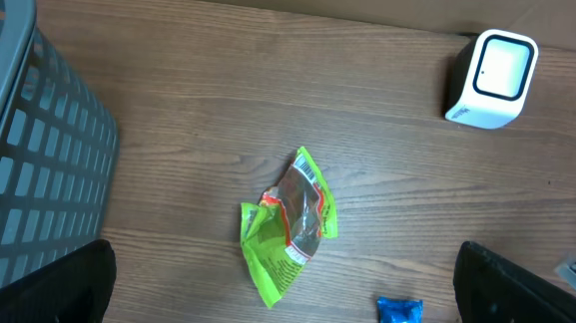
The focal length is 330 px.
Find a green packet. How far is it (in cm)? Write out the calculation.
Pixel: (287, 223)
Endpoints: (260, 200), (312, 254)
Apparent size = √((312 - 260)² + (254 - 200)²) = 75 px
Physical size ≈ 10.1 cm
Depth = focal length · physical size / apparent size = 330 · 10.1 / 75 = 44.4 cm
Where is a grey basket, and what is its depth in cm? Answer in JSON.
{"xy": [38, 130], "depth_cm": 27.4}
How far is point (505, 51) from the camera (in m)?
0.453
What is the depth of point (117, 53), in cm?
51.3
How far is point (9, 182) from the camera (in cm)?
24.5
